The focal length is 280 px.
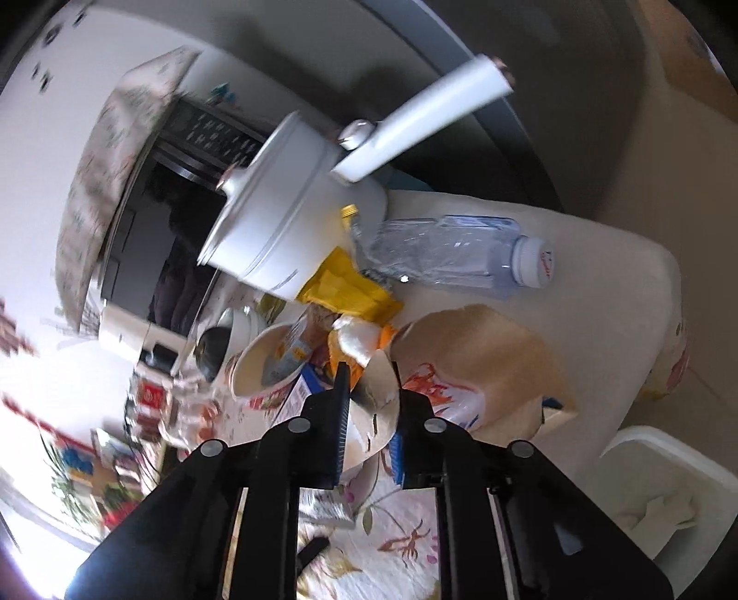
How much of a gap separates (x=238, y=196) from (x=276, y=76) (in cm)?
56.2

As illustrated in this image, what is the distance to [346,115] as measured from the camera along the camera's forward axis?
575mm

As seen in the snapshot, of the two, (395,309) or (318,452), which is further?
(395,309)

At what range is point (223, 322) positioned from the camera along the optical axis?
50.1 cm

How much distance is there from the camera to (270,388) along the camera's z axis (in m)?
0.283

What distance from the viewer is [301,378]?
310mm

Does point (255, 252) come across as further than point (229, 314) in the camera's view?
No

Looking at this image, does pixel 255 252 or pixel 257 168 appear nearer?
pixel 257 168

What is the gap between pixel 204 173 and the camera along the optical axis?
1.311 ft

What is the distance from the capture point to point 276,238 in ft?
0.917

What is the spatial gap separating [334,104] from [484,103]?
1.631 feet

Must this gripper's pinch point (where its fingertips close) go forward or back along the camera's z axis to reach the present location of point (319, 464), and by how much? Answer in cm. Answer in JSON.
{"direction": "back", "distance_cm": 6.2}

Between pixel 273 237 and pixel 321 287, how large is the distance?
73mm

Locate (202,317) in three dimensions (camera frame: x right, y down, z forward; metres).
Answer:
(-0.376, 0.036, 0.565)

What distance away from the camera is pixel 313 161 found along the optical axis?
0.275m

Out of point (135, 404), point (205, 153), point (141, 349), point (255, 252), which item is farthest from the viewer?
point (135, 404)

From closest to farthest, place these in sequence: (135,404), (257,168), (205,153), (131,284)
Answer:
(257,168) → (205,153) → (131,284) → (135,404)

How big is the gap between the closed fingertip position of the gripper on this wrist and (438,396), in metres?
0.045

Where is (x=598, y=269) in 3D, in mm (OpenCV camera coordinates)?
(149, -20, 139)

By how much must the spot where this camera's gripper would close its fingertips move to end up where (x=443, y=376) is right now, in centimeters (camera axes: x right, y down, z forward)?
(4.0, 0.5, 1.9)

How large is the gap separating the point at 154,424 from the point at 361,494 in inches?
37.80

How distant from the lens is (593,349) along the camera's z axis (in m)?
0.127

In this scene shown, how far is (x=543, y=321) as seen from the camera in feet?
0.526

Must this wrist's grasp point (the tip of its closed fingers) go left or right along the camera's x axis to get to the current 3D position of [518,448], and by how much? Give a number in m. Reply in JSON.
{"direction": "right", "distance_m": 0.042}

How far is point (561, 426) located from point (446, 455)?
4.42 inches

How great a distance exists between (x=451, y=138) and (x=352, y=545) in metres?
0.532

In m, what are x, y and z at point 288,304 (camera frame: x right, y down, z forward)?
(-0.139, 0.006, 0.480)
